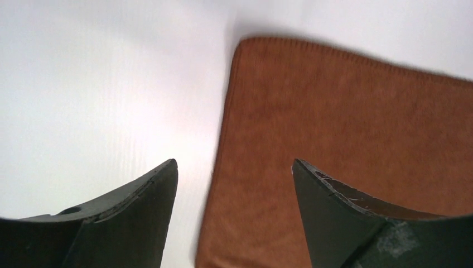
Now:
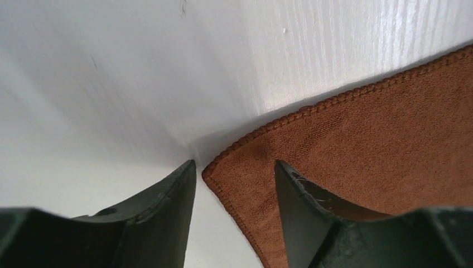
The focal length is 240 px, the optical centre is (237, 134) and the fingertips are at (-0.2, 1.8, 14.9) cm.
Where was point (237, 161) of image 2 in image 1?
[262, 56]
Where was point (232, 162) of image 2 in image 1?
[258, 54]
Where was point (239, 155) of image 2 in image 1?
[267, 52]
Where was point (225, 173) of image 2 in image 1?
[248, 61]
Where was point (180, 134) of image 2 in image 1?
[241, 8]
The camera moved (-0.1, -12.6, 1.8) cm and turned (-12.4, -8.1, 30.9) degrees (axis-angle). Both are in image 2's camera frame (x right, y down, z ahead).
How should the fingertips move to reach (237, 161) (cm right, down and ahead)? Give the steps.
Same point in image 1: (262, 56)
Lens distortion: small
With the camera's turn undone = (262, 56) rotated by (12.4, 8.1, -30.9) degrees = (236, -17)
Shift in y = -17 - 161 = -178 px
Pixels from centre = -17 - 134 = -151 px
Depth = (focal length · move down - pixels from centre · move ahead) / shift = (240 · (-12.6) - (-151) · 1.8) / (-178) = (-3024 - (-271.8)) / (-178) = -2752.2 / (-178) = 15.5 cm
Right of the camera = (x - centre x) · depth / focal length = (237 - 237) · 15.5 / 240 = 0.0 cm
Down from the camera = (y - centre y) · depth / focal length = (161 - 134) · 15.5 / 240 = 1.7 cm
Offset = (right, down, depth) - fingertips = (0.0, 1.7, 15.5) - (-0.2, 1.8, 14.9) = (0.2, -0.1, 0.6) cm
Between the fingers? yes
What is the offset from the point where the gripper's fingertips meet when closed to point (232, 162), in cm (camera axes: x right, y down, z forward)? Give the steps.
Same point in image 1: (258, 54)
Lens distortion: small
With the camera's turn undone = (258, 54) rotated by (12.4, 8.1, -30.9) degrees = (231, -17)
Shift in y = -17 - 162 = -179 px
Pixels from centre = -17 - 134 = -151 px
Depth = (focal length · move down - pixels from centre · move ahead) / shift = (240 · (-12.6) - (-151) · 1.8) / (-179) = (-3024 - (-271.8)) / (-179) = -2752.2 / (-179) = 15.4 cm
Right of the camera = (x - centre x) · depth / focal length = (232 - 237) · 15.4 / 240 = -0.3 cm
Down from the camera = (y - centre y) · depth / focal length = (162 - 134) · 15.4 / 240 = 1.8 cm
Offset = (right, down, depth) - fingertips = (-0.3, 1.8, 15.4) - (-0.2, 1.8, 14.9) = (-0.1, 0.0, 0.5) cm
Between the fingers? yes
